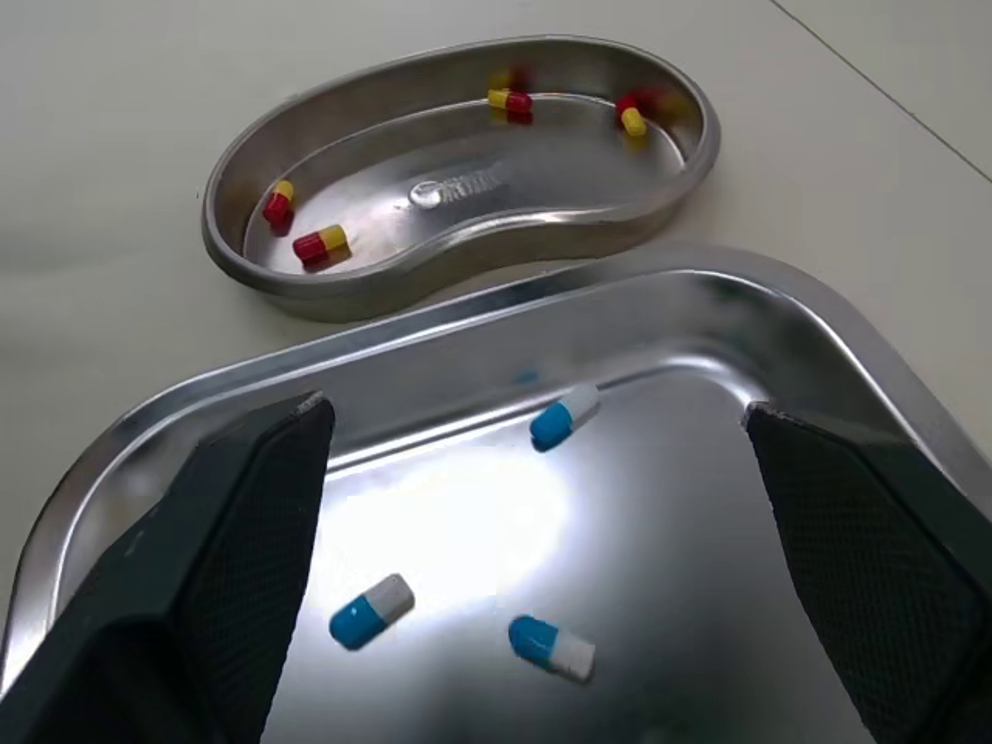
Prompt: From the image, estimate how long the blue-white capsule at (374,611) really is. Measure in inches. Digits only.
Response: 0.8

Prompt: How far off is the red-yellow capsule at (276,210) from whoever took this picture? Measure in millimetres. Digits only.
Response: 230

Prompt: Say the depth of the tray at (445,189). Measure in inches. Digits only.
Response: 9.5

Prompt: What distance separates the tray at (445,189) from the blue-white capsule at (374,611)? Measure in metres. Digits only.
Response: 0.161

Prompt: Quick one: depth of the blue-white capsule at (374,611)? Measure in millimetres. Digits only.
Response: 151

